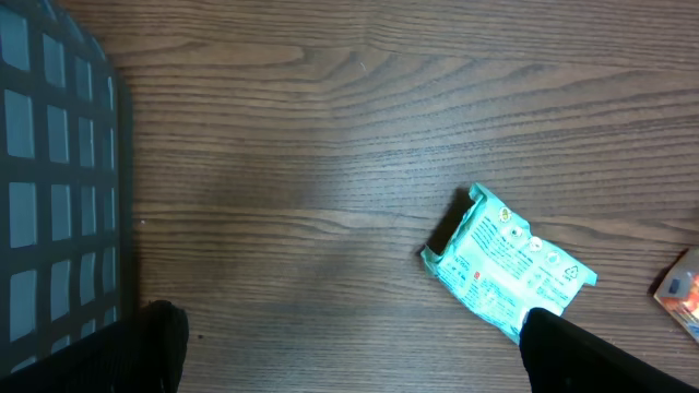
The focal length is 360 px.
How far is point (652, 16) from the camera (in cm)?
27.9
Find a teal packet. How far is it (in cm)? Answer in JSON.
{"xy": [506, 271], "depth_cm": 25.0}
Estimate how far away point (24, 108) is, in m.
0.144
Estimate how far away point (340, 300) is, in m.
0.268
